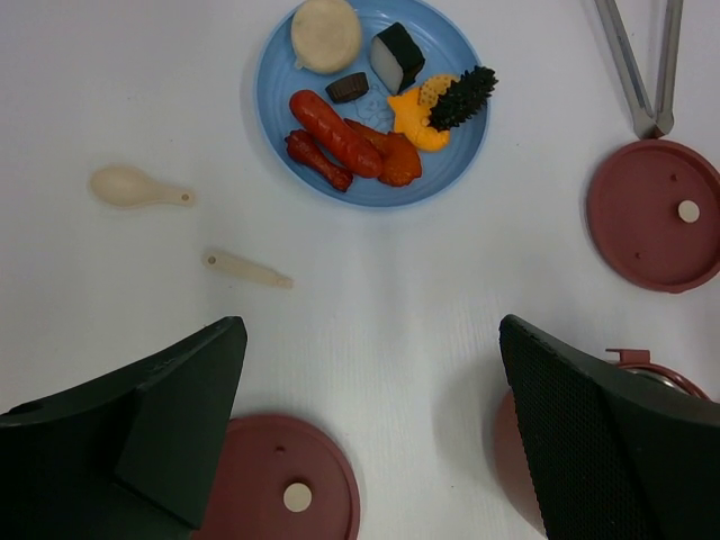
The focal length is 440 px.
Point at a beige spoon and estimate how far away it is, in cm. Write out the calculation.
Pixel: (124, 186)
Edges: (139, 206), (144, 173)
Span in pixels = √((144 − 139)² + (206 − 173)²) = 33 px
True span ≈ 2.7 cm
Depth = focal length × true span / span in pixels = 440 × 2.7 / 33 = 36.0 cm
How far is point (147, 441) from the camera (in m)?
0.09
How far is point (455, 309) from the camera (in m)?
0.38
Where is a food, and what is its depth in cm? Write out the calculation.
Pixel: (396, 56)
Edges: (378, 33), (413, 82)
Span in pixels = √((413 − 378)² + (82 − 33)²) = 60 px
True span ≈ 4.9 cm
Depth = focal length × true span / span in pixels = 440 × 4.9 / 60 = 35.9 cm
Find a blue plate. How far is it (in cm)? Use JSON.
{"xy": [448, 53], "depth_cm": 39.5}
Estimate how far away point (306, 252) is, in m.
0.37
